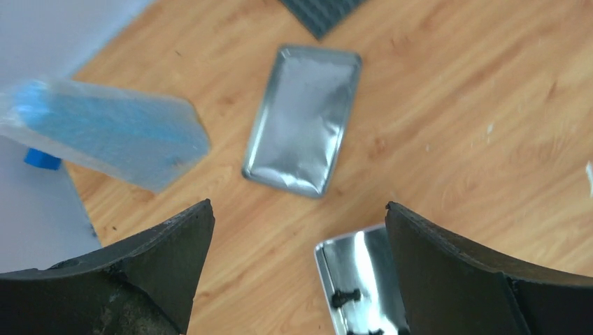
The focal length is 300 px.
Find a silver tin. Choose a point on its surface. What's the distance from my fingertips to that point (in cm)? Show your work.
Where the fingertips would meet: pixel (299, 206), depth ≈ 14.9 cm
Silver tin: pixel (303, 114), depth ≈ 40.1 cm
Ahead = object depth - fingertip depth = 40.1 - 14.9 = 25.2 cm
Right of the fingertips ≈ 0.4 cm
Down from the fingertips ≈ -9.1 cm
Total distance = √(ahead² + right² + down²) = √(25.2² + 0.4² + (-9.1)²) = 26.8 cm
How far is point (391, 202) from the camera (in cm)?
15.8
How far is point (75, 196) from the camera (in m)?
0.514
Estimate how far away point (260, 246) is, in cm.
39.2
